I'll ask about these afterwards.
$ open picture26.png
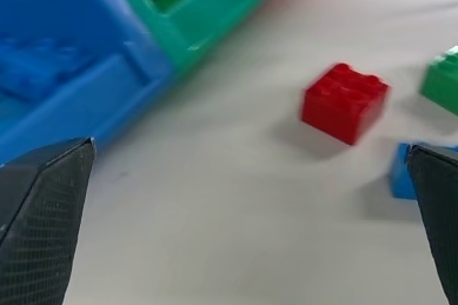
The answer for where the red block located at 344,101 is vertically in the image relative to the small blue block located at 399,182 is up.
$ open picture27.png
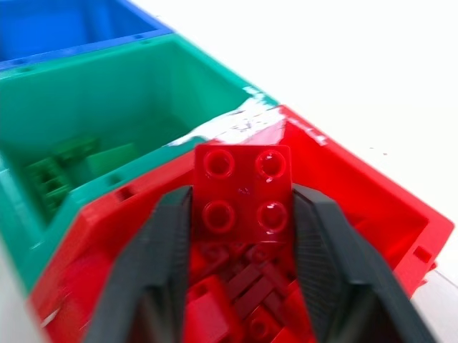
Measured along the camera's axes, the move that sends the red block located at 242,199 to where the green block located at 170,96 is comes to 0.057 m left, 0.080 m up and 0.180 m forward.
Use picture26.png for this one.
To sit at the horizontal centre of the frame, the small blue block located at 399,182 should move left.
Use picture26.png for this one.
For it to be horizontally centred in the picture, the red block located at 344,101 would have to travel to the left.
